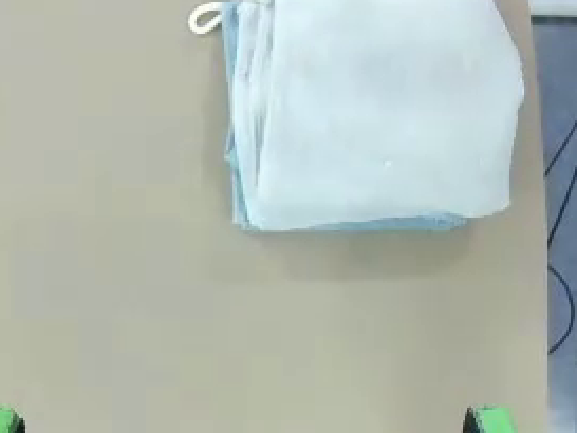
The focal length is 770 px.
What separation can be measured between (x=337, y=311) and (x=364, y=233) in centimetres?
5.9

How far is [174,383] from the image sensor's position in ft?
1.75

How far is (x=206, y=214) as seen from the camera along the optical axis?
1.792 ft

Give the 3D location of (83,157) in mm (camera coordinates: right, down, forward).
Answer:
(-150, -44, 551)

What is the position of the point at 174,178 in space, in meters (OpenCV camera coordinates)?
(-0.082, -0.028, 0.549)

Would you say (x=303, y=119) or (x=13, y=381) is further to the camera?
(x=13, y=381)

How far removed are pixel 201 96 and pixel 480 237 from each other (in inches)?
8.94

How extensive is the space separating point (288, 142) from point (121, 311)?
0.565 feet

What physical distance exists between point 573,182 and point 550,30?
0.31 m

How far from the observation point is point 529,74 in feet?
1.83

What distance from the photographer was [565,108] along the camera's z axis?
57.24 inches

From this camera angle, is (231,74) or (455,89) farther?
(231,74)

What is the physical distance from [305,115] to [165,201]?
124 mm

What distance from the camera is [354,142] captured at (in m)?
0.49

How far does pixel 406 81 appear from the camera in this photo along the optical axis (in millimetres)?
491

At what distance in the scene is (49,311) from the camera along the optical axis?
0.54 metres

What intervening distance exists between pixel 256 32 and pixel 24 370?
299 mm

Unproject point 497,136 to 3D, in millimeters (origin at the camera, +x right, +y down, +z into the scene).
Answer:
(137, -52, 487)

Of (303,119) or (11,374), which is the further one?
(11,374)

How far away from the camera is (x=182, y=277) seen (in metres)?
0.54

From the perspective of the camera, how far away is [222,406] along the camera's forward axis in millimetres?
533
